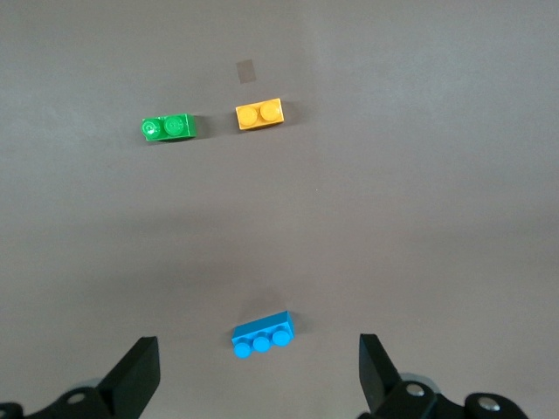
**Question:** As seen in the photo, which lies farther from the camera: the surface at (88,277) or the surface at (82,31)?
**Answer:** The surface at (88,277) is more distant.

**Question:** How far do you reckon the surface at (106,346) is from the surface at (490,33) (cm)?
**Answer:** ~77.9 centimeters

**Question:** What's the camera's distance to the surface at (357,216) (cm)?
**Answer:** 53.0 centimeters.

